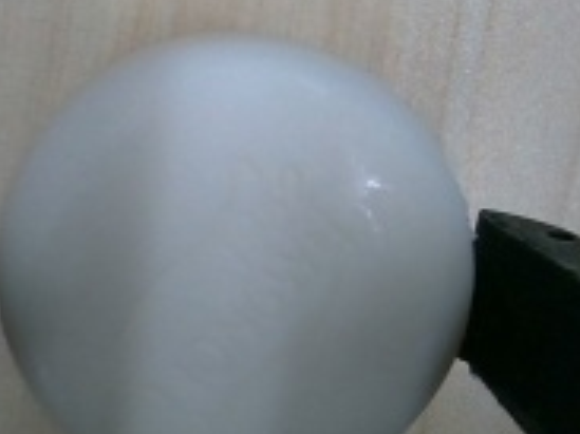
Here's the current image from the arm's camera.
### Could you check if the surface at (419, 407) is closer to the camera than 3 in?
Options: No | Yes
No

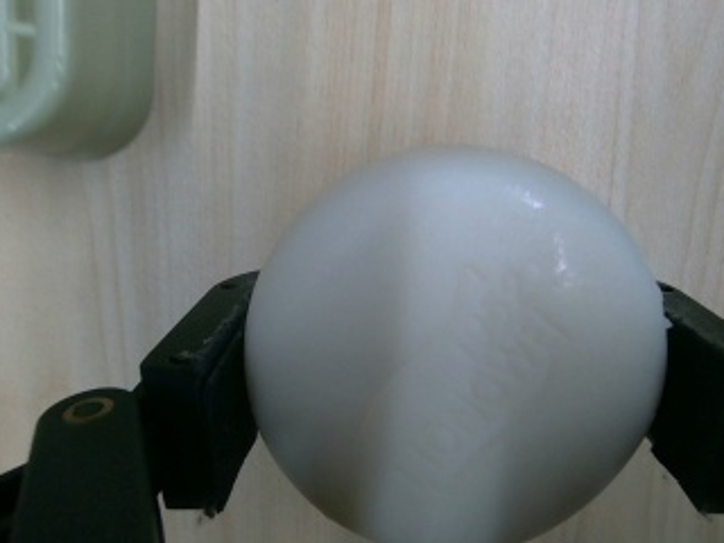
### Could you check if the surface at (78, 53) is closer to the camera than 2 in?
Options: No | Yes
No

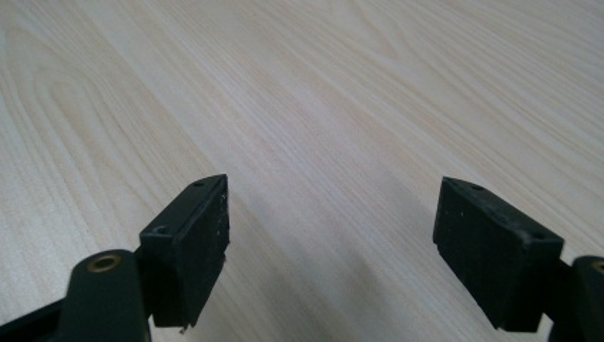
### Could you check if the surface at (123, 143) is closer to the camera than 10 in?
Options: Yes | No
Yes

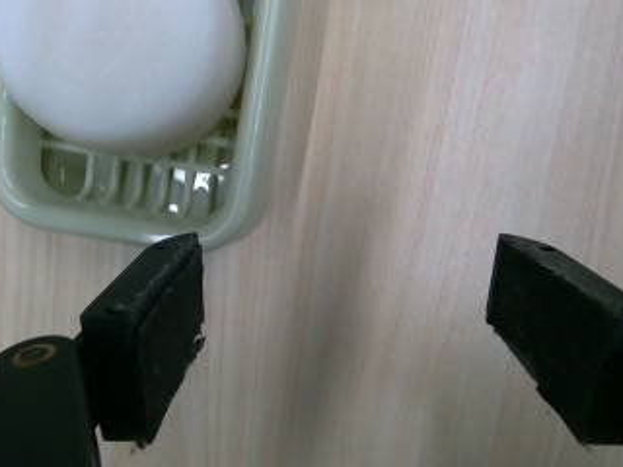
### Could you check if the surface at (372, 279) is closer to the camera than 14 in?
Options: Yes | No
Yes

